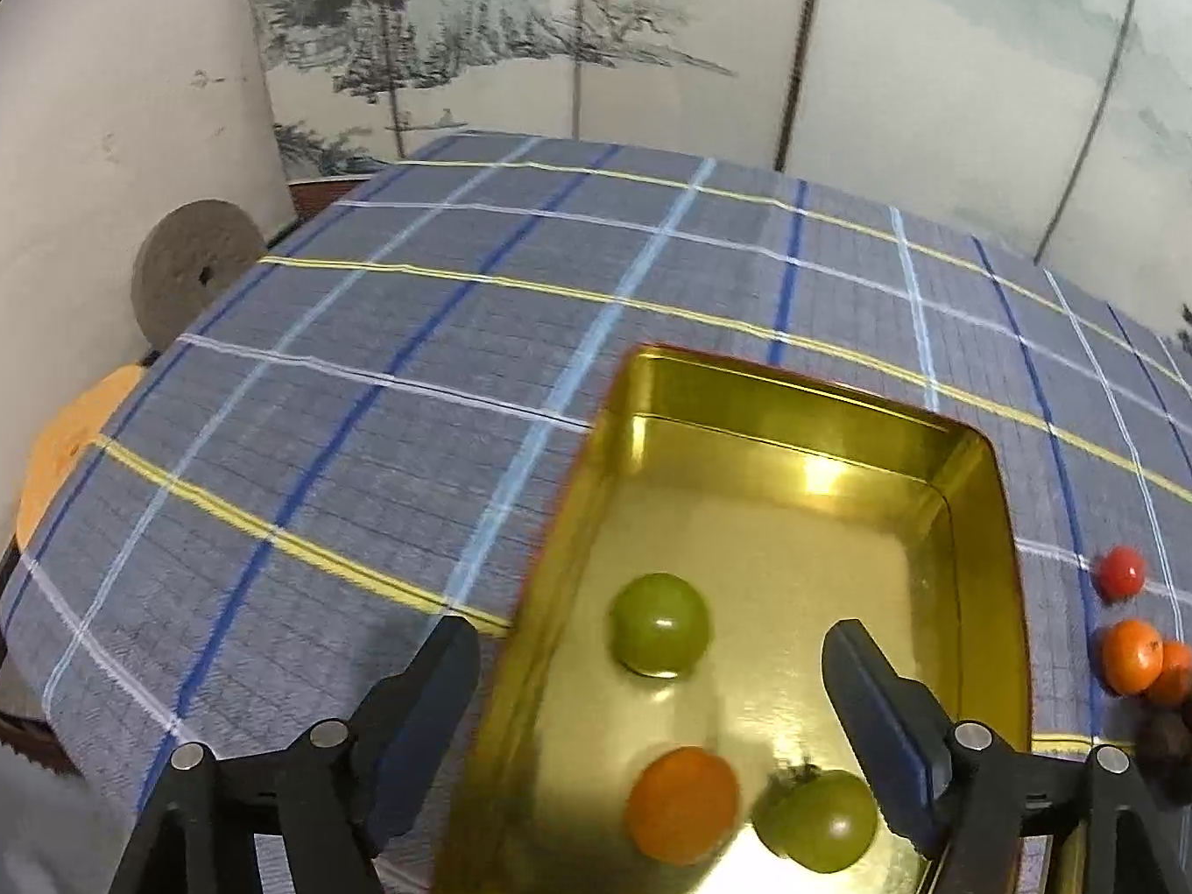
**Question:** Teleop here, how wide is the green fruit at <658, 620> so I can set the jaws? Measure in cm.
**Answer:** 3.4 cm

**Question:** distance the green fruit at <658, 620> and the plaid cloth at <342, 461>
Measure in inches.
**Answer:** 7.1 in

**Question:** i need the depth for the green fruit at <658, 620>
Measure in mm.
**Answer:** 172 mm

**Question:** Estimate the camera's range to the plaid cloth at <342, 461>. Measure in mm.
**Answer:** 241 mm

